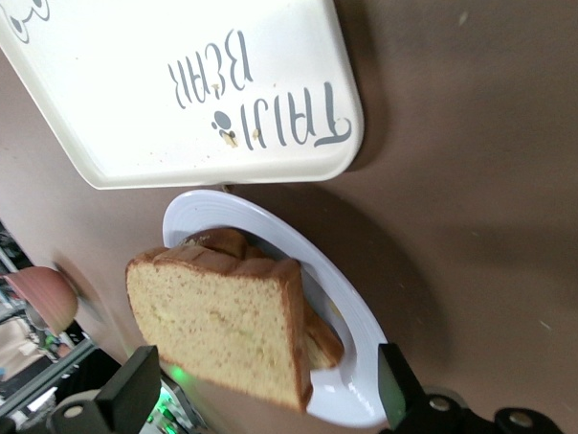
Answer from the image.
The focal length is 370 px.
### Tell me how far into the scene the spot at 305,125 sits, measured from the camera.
Around 19.8 cm.

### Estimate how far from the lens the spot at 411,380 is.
About 11.7 cm.

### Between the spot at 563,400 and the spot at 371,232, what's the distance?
I get 13.3 cm.

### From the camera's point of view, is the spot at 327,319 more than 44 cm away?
No.

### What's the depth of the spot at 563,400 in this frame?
19.3 cm from the camera.

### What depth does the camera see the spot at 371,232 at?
The depth is 21.4 cm.

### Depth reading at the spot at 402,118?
The camera is 16.7 cm from the spot at 402,118.

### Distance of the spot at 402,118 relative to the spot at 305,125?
Best guess: 5.3 cm.

